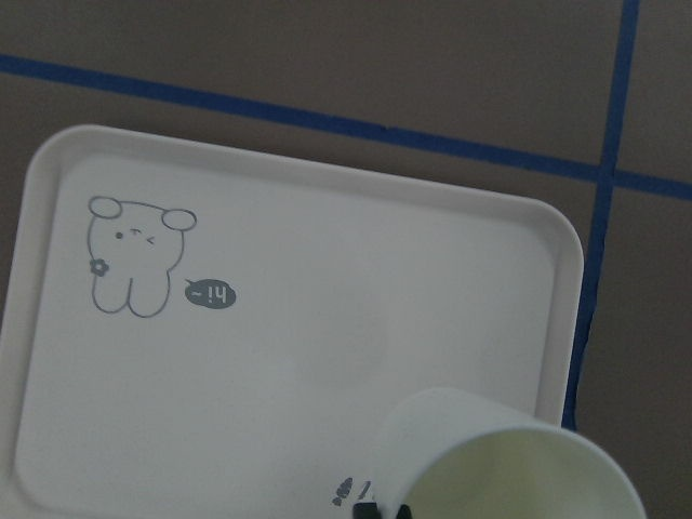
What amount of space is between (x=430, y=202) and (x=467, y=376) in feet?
0.335

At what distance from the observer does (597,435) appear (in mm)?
292

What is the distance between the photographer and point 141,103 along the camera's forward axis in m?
0.287

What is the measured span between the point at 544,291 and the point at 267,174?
17.3 cm

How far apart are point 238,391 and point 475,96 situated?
0.716 feet

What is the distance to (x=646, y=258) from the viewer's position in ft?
0.971

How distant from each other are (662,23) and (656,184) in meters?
0.098

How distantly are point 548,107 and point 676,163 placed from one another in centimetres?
8.4

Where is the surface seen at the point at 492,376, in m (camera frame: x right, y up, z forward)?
(0.084, -0.066, 0.289)

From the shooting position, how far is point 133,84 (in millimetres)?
287

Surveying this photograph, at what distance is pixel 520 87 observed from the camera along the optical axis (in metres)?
0.296

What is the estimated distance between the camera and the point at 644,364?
0.294m

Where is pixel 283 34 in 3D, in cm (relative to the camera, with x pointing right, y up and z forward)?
(-3.6, 13.2, 29.1)

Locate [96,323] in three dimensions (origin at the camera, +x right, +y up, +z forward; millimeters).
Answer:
(-140, -34, 281)

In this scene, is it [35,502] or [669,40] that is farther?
[669,40]

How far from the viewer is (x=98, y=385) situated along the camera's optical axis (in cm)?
28.0

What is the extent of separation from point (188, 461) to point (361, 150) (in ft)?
0.659

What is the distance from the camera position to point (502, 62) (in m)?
0.296

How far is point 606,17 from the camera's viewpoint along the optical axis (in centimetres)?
29.9
